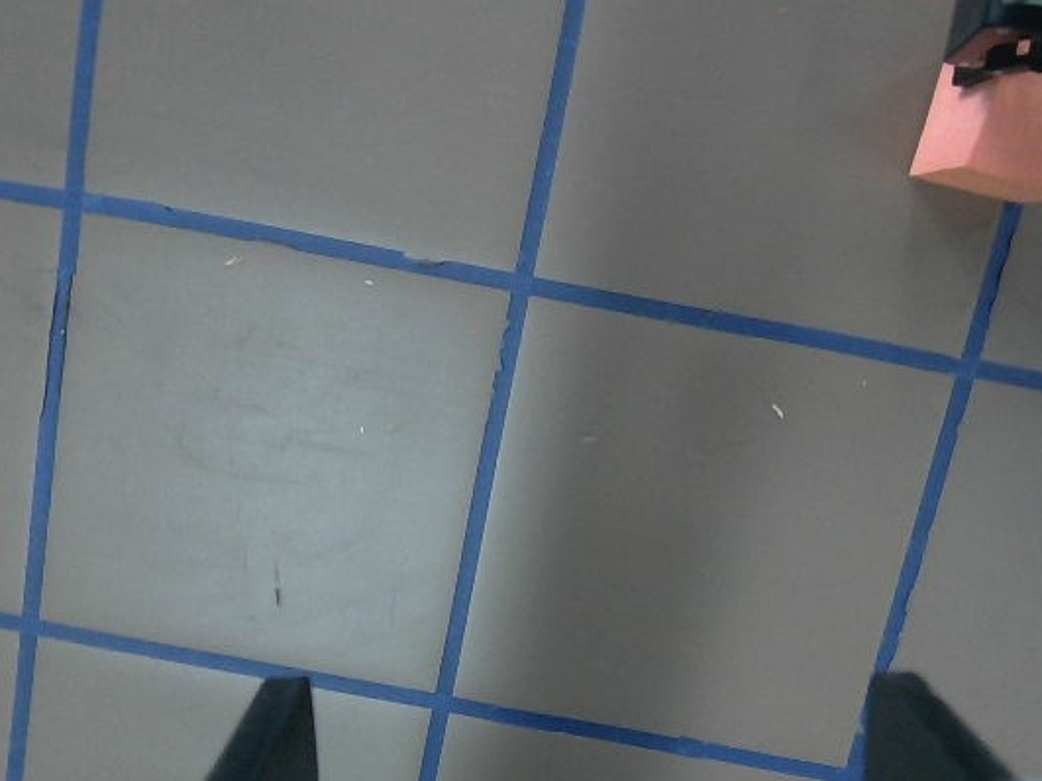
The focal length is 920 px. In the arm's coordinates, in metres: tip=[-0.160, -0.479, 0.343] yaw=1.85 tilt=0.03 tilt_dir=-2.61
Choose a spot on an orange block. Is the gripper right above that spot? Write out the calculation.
Orange block: at (1023, 136)
Where the gripper would land: (563, 428)
Error right in the picture ≈ 0.205 m
Error up in the picture ≈ 0.136 m
Picture right, in the arm's axes = (cos(yaw), sin(yaw)) = (cos(1.85), sin(1.85)) = (-0.276, 0.961)
Picture up, in the arm's axes = (-sin(yaw), cos(yaw)) = (-0.961, -0.276)
Move = error right × picture right + error up × picture up = 0.205 × (-0.276, 0.961) + 0.136 × (-0.961, -0.276) = (-0.187, 0.159) m
Target = tip + move = (-0.160, -0.479) + (-0.187, 0.159) = (-0.347, -0.320) m
Length of the move = √((-0.187)² + 0.159²) = 0.245 m
Lined up (within 0.02 m)? 0.245 ≥ 0.02, so no
